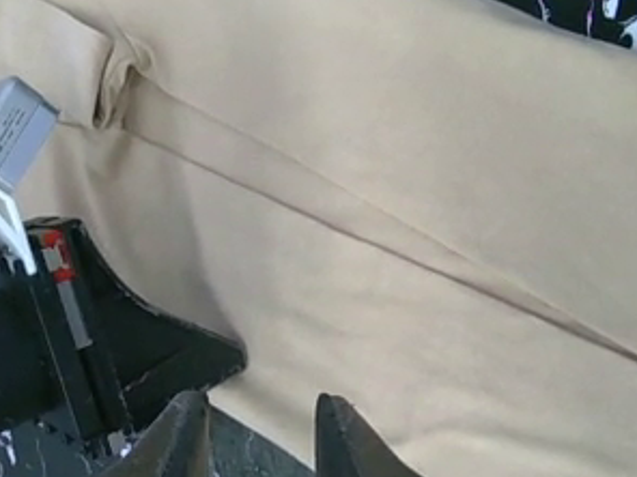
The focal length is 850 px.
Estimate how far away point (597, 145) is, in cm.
34.7
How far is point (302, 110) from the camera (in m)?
0.408
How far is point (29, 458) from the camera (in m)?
0.498
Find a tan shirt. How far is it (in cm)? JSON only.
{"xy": [433, 209], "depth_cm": 37.9}
